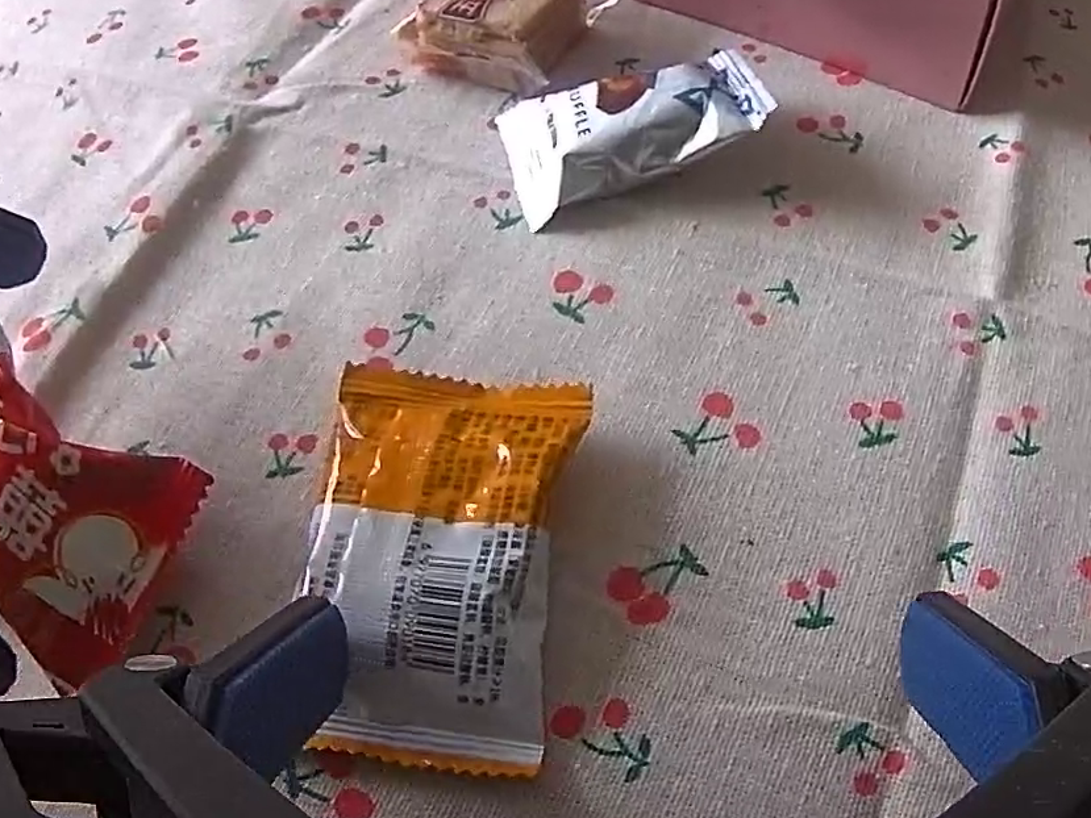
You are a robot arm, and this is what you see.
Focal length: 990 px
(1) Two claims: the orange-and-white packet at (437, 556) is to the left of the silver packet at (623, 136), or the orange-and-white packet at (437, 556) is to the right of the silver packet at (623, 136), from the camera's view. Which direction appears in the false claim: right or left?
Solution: right
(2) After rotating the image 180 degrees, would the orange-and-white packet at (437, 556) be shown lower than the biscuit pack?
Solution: no
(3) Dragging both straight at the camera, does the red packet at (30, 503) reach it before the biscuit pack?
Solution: yes
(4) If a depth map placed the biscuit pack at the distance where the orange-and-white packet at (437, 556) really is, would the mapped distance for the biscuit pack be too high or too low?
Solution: too low
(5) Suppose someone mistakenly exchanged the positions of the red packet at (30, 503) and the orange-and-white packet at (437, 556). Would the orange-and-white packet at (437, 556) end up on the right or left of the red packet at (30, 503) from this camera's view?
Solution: left
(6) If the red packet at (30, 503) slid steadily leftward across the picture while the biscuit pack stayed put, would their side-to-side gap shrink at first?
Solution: no
